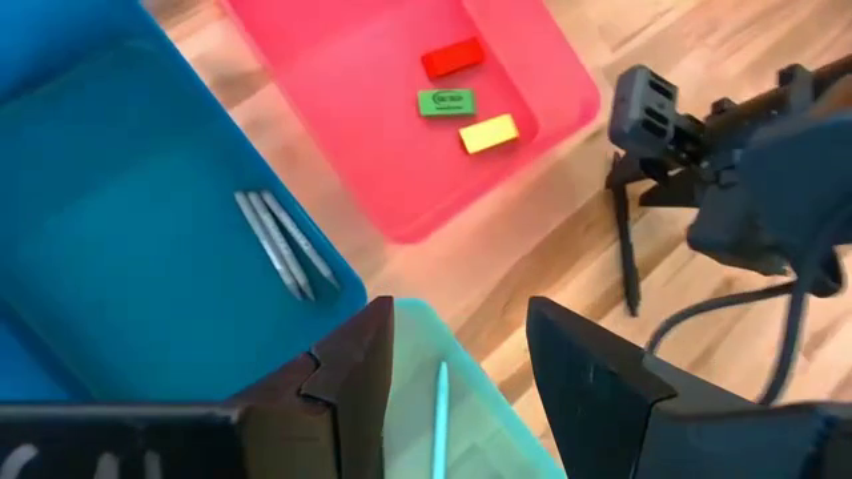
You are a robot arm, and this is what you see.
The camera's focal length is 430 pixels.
> To set a sponge in the same half of the image as the grey pen at [270, 200], should the robot put it in the left or right half?
Left
> From the camera, which is not to the left of the other, the teal pencil at [442, 398] or the grey pen at [270, 200]?
The teal pencil
> If you crop this photo a little at a time from the bottom edge, which of the grey pen at [270, 200] or the teal pencil at [442, 398] gets cut off first?
The teal pencil
> After a horizontal flip of this frame, like a selfie preview, where would the blue bin at [149, 300] appear: right or left?
Right
